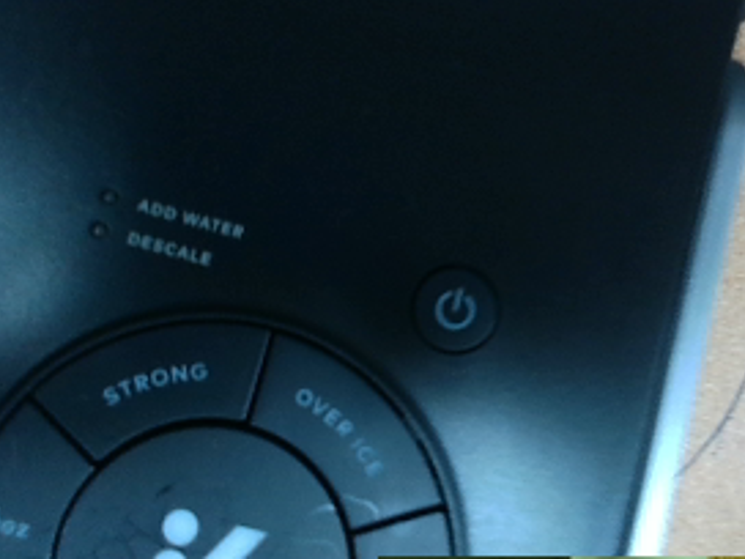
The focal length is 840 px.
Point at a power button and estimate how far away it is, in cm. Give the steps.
Position in the image: (456, 305)
Endpoints: (457, 269), (457, 352)
Apparent span = 352 - 269 = 83 px
Actual span ~ 1.1 cm
Depth = focal length * actual span / apparent span = 840 * 1.1 / 83 = 11.1 cm
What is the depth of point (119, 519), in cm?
11.1
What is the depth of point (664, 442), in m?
0.118
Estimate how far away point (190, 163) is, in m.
0.117
